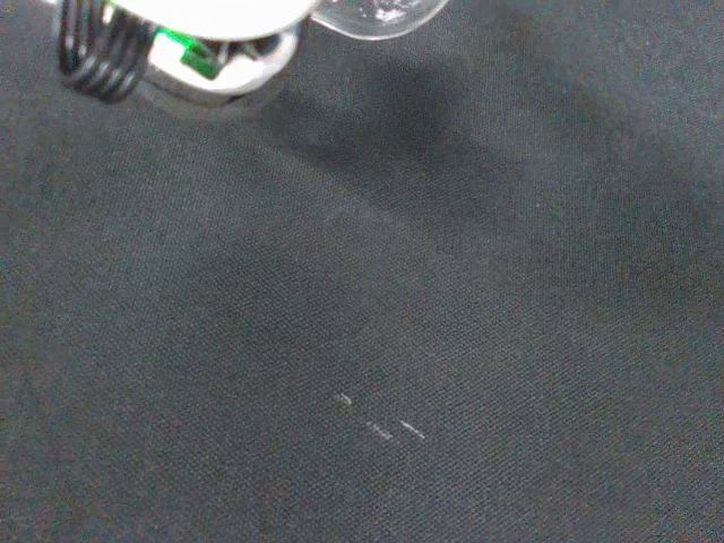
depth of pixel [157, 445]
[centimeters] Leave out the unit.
12.8
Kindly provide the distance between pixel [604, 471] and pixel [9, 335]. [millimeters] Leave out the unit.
121
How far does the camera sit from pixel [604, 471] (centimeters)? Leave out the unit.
14.5
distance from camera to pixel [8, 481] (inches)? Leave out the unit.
4.8
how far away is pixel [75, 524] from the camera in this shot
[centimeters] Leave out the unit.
12.1
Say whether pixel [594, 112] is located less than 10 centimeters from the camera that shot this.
No.
